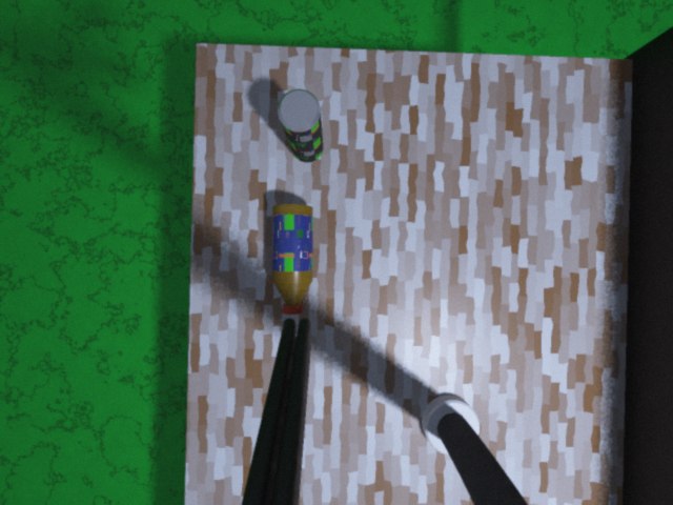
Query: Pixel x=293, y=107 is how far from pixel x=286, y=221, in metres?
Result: 0.151 m
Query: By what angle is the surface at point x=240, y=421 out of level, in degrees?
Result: 0°
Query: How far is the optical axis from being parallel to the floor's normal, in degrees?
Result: 1°
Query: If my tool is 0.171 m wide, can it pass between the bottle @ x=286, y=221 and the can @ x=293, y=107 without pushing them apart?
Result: Nope
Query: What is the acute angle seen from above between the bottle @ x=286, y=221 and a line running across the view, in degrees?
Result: 90°
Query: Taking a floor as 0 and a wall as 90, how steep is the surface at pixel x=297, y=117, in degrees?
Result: 0°
